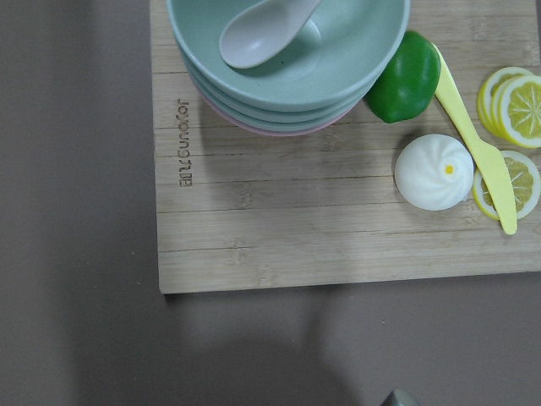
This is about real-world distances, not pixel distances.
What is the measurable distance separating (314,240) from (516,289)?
186 mm

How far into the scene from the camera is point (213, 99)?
237mm

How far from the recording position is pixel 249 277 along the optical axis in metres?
0.311

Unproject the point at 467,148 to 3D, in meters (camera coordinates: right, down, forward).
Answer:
(0.161, -0.044, 0.322)

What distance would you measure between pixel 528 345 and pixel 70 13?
0.484 meters

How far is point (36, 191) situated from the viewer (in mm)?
319

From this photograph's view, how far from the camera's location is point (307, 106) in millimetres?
205

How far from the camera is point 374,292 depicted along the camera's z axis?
33.3cm

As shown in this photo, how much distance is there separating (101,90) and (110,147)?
48 mm

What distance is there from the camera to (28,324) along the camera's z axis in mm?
315

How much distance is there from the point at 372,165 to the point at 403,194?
0.112 ft

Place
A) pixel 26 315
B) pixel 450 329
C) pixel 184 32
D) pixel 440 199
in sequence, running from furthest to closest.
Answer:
1. pixel 450 329
2. pixel 26 315
3. pixel 440 199
4. pixel 184 32

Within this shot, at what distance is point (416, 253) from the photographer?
0.321m

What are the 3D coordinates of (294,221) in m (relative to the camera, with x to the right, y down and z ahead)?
(0.019, 0.016, 0.315)

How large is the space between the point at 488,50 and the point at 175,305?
0.339 metres

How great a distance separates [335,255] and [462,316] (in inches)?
5.03

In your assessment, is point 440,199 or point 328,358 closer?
point 440,199

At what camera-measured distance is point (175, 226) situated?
0.309 m

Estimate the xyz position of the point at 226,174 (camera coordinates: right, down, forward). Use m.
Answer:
(-0.036, -0.022, 0.313)

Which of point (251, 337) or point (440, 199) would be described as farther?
point (251, 337)

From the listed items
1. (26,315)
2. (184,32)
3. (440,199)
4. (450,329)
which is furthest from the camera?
(450,329)

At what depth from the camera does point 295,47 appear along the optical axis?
263 mm
